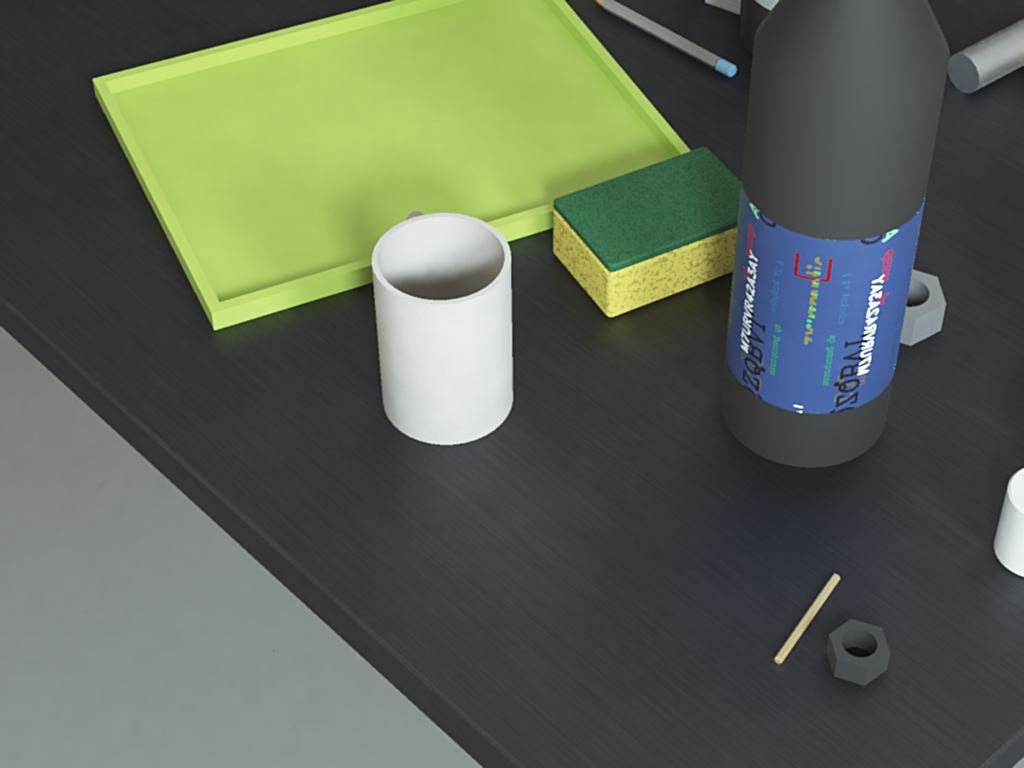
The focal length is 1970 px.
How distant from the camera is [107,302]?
112.4 centimetres

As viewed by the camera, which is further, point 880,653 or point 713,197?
point 713,197

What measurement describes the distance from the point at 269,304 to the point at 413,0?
30.1cm

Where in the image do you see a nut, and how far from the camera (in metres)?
(862,640), 0.939 metres

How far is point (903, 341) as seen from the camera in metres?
1.091

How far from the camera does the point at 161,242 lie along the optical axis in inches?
45.69

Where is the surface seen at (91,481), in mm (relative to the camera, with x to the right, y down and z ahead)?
(-487, 113, 2287)

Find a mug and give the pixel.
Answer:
(444, 340)

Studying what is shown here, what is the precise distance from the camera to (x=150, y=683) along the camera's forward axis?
208.1 centimetres

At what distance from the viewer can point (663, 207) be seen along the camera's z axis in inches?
43.92

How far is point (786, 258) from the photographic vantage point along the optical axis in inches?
36.84

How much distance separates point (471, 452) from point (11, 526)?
4.352ft

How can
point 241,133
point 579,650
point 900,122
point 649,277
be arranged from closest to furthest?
point 900,122, point 579,650, point 649,277, point 241,133

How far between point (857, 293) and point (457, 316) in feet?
0.642

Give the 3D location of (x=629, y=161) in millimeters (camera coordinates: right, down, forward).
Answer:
(72, -136, 1205)

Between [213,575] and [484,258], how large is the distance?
1.231 metres

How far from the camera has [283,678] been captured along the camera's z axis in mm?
2084

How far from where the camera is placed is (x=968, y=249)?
114.8 centimetres

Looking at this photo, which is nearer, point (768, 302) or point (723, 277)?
point (768, 302)
